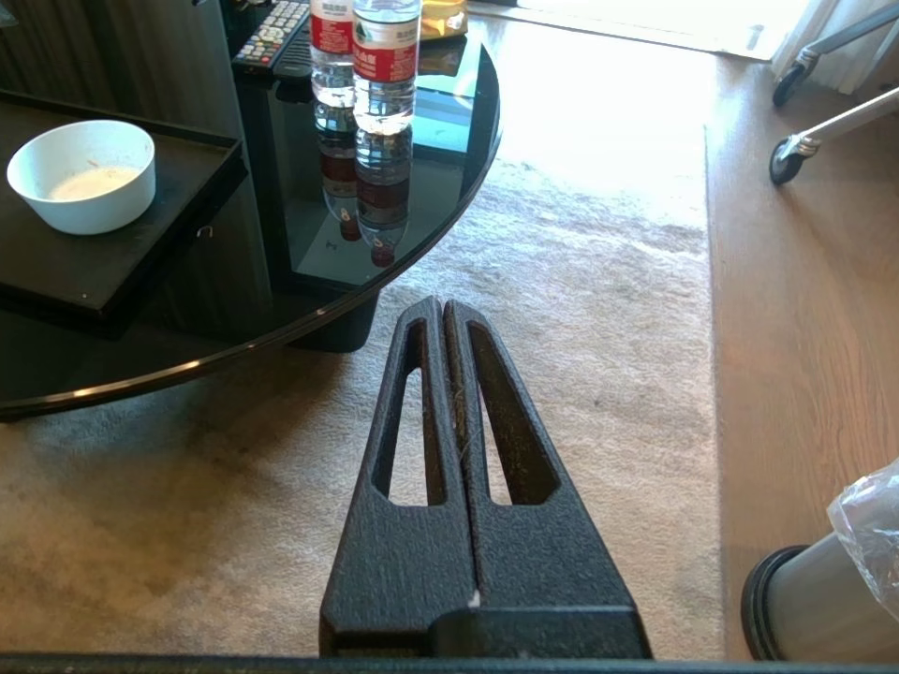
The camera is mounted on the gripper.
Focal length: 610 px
Operator: How far away does the bowl at pixel 82,167 sit from the point where this was shot?
Options: 56.7 centimeters | 27.3 centimeters
Robot: 56.7 centimeters
Operator: Tell me which of the trash bin at pixel 894,611 and the rug at pixel 120,525 sits nearer to the lens.
Options: the trash bin | the rug
Robot: the trash bin
Operator: Please work out how wide the bowl at pixel 82,167 is.
Options: 5.7 centimeters | 12.1 centimeters
Robot: 12.1 centimeters
Operator: Q: distance between the trash bin at pixel 894,611 and the bowl at pixel 82,167?
Options: 165.8 centimeters | 81.7 centimeters
Robot: 81.7 centimeters
